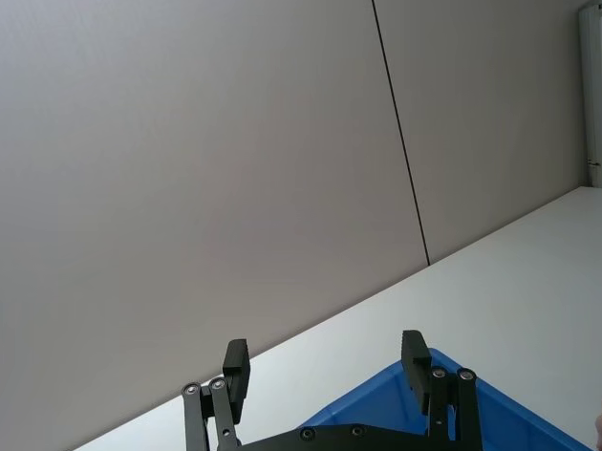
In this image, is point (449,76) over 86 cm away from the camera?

no

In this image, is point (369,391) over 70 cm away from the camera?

no

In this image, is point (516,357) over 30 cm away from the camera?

yes

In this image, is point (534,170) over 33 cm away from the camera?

yes

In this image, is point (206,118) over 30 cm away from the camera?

yes

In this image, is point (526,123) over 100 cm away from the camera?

no

